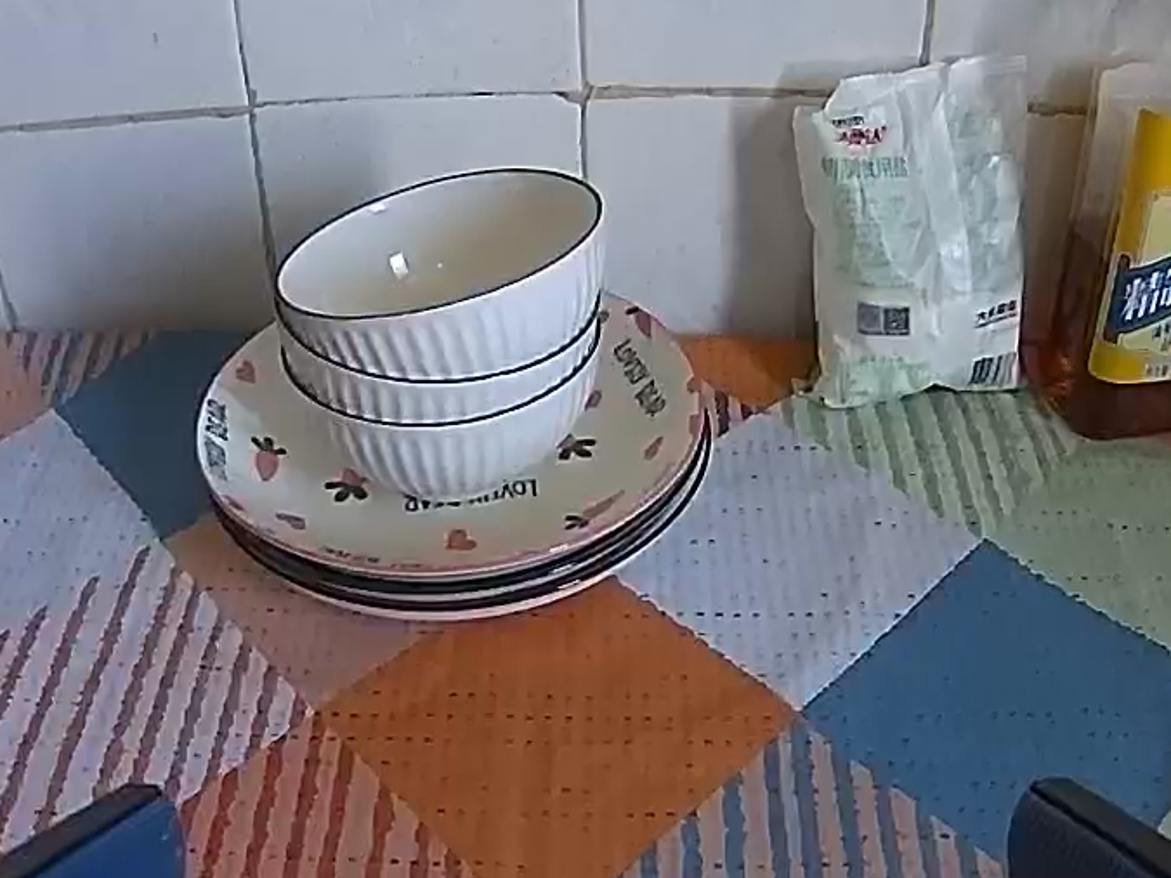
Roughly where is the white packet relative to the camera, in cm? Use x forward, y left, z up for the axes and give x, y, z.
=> (53.2, -14.0, 14.7)
